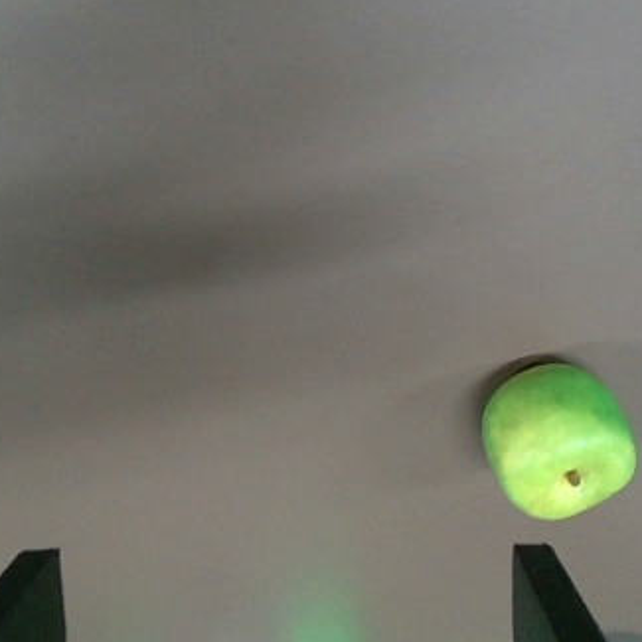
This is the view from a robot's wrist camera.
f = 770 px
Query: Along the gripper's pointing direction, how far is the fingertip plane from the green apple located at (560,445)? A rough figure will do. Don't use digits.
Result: Twenty-two centimetres.
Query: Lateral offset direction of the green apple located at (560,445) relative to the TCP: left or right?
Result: Right.
